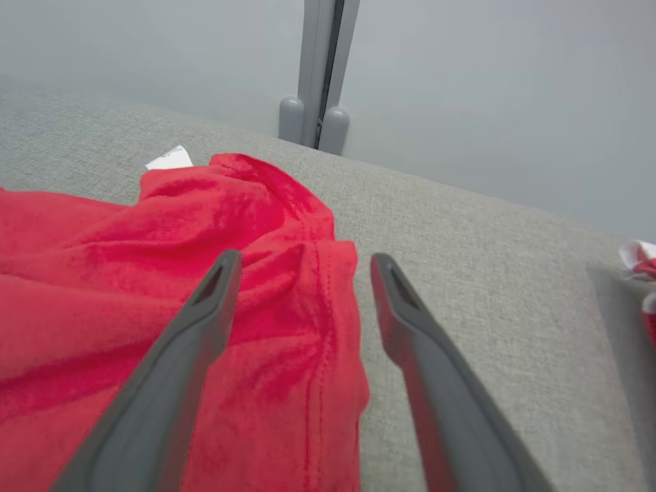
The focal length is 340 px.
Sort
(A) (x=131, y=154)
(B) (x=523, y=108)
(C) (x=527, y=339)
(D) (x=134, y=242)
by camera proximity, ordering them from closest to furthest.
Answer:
1. (D) (x=134, y=242)
2. (C) (x=527, y=339)
3. (A) (x=131, y=154)
4. (B) (x=523, y=108)

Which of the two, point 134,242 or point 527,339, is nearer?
point 134,242

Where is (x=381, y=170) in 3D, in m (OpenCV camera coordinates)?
(0.042, -0.060, 0.267)

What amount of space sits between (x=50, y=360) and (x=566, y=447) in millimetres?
196

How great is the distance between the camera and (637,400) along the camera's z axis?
16.1 cm

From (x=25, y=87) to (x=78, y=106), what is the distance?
5.6 cm

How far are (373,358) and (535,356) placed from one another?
0.08 m

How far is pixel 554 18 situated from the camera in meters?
0.35

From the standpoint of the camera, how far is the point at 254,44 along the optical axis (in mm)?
438

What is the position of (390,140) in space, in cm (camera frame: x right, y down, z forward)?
(9.3, -16.0, 50.8)

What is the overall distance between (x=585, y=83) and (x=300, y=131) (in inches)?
14.43

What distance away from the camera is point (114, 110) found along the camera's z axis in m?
0.24

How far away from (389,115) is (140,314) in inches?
17.80

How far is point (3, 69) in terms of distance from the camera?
1.821 feet

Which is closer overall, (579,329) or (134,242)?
(134,242)

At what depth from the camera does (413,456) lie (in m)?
0.13

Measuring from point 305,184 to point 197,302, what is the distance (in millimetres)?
148

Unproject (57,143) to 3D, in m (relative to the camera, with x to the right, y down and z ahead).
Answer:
(-0.174, -0.066, 0.200)

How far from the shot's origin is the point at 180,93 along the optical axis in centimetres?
52.0

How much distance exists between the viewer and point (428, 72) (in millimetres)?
423

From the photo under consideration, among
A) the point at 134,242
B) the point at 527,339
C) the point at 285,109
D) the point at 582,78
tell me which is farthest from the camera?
the point at 285,109

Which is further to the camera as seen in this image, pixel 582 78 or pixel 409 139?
pixel 409 139

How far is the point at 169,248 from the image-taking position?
0.477 feet
